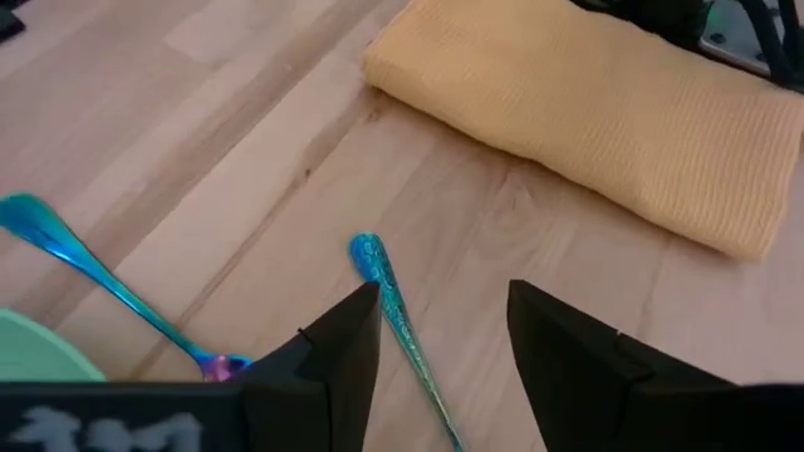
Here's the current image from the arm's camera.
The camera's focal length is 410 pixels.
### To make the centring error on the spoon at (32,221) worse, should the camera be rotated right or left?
Right

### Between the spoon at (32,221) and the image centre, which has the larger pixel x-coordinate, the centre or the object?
The centre

